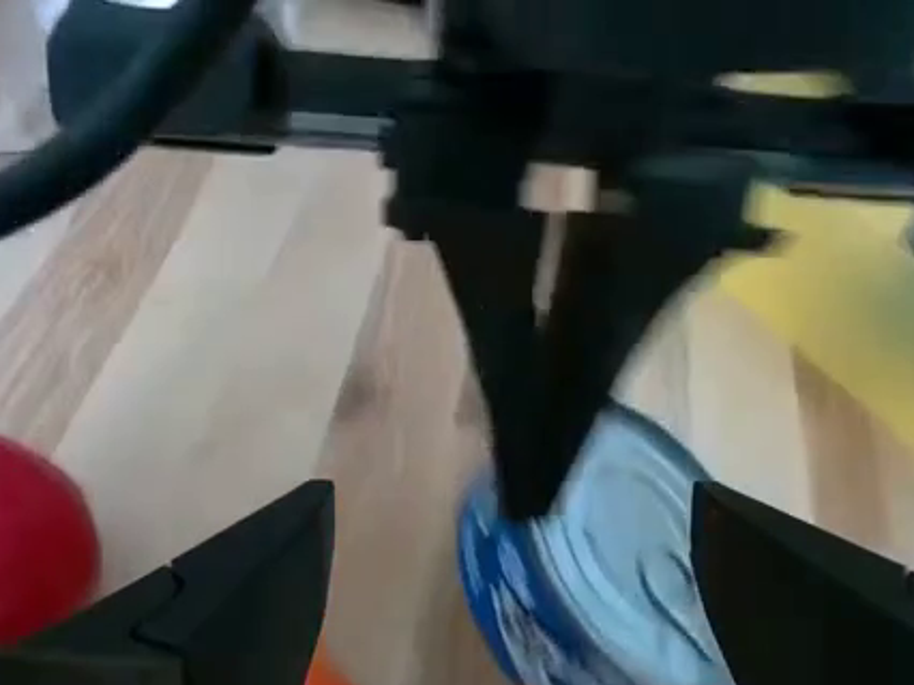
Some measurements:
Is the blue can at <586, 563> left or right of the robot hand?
right

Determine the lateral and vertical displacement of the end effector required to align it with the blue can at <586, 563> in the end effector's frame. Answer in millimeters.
right: 23 mm and down: 44 mm

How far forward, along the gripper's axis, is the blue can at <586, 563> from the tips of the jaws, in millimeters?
49 mm

